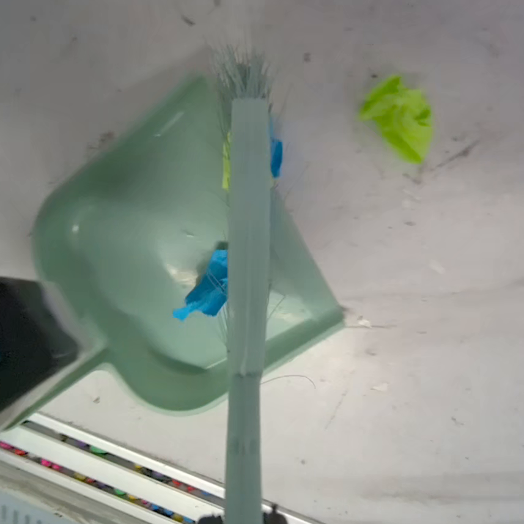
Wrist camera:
Is the yellow-green wad nearer the camera than the dustpan, or is it the reverse? yellow-green wad
Distance of the dustpan at (128, 265) relative to the yellow-green wad at (398, 118), in m? 0.166
What's your best estimate of how long the yellow-green wad is, in m? 0.037
